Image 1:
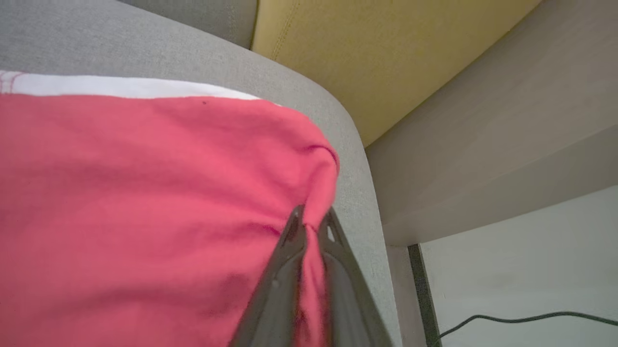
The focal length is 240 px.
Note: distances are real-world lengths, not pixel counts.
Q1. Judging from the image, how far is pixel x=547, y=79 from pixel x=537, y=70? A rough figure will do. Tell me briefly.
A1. Straight line: 2 cm.

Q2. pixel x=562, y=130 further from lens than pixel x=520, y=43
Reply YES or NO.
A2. NO

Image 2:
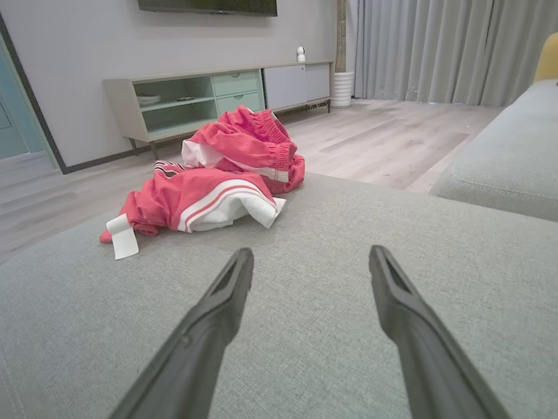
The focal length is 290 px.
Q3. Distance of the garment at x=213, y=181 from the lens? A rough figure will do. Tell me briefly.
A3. Maybe 33 cm.

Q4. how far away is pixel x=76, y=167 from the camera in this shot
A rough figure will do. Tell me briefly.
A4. Roughly 205 cm from the viewpoint.

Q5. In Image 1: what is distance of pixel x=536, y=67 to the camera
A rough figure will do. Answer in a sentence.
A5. Pixel x=536, y=67 sits about 31 cm away.

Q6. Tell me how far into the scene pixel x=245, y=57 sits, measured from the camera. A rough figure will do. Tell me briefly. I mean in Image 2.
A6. Estimated at 275 cm.

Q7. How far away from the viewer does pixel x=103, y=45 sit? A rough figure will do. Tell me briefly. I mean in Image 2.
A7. 198 cm or so.

